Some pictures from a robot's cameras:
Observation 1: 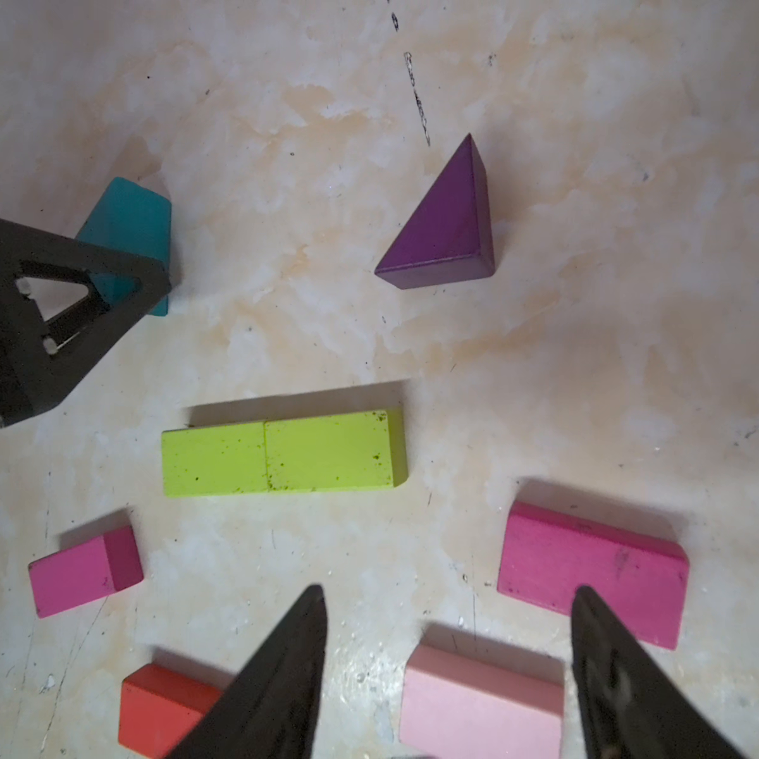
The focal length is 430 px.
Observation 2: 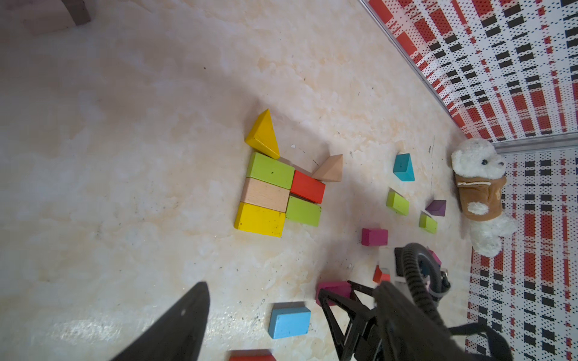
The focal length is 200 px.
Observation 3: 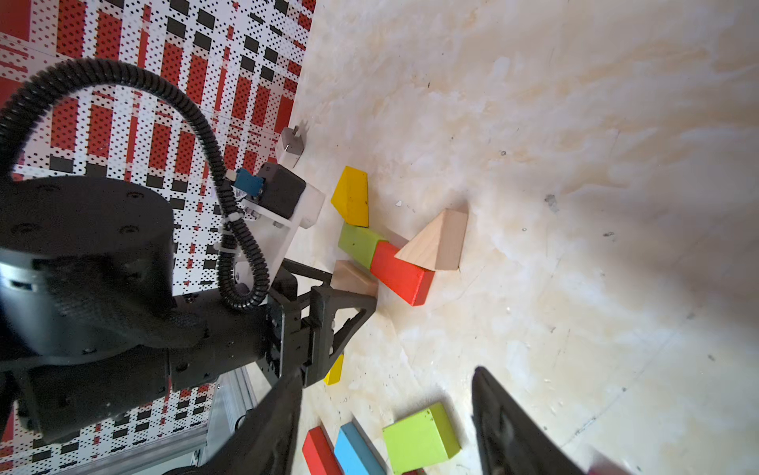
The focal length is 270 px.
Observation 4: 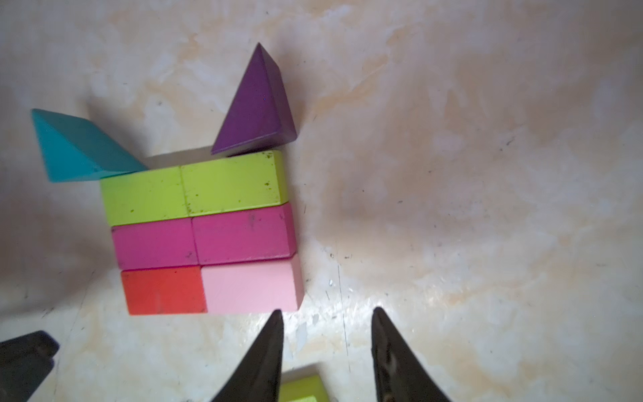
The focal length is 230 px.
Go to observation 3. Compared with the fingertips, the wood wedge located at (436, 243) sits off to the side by 36 mm right.
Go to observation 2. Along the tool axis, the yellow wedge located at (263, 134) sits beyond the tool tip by 173 mm.
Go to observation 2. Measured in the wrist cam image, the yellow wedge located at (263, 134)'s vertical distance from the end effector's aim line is 23 mm up.
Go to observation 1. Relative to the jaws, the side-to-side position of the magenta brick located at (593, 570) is 52 mm right.
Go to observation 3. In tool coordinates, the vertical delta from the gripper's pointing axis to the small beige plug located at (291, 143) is 22 mm up.
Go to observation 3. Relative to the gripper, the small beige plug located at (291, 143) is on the left.
